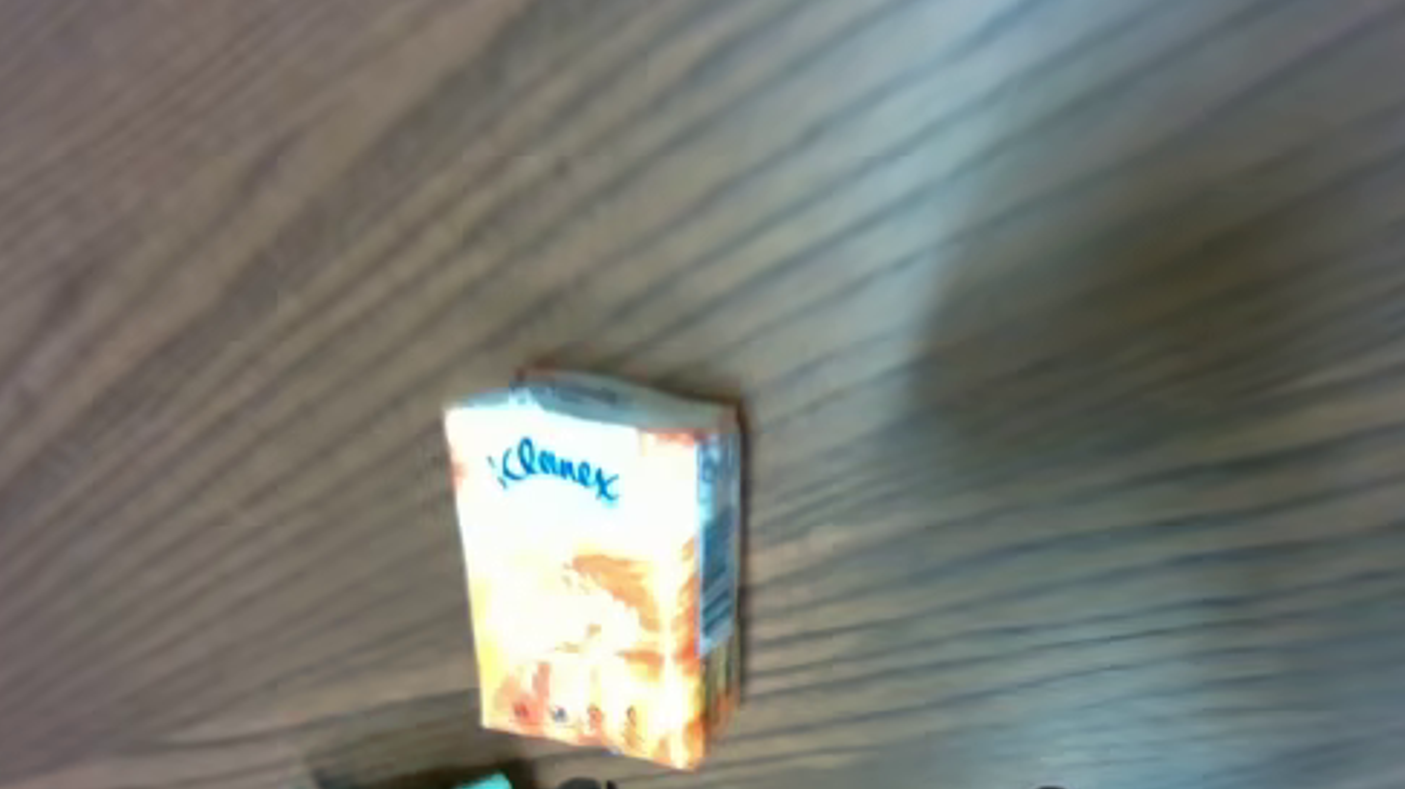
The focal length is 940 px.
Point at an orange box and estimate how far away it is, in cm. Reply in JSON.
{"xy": [596, 460], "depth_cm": 17.3}
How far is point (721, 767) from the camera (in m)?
0.22
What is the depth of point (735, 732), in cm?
21.9
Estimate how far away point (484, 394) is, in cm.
20.3
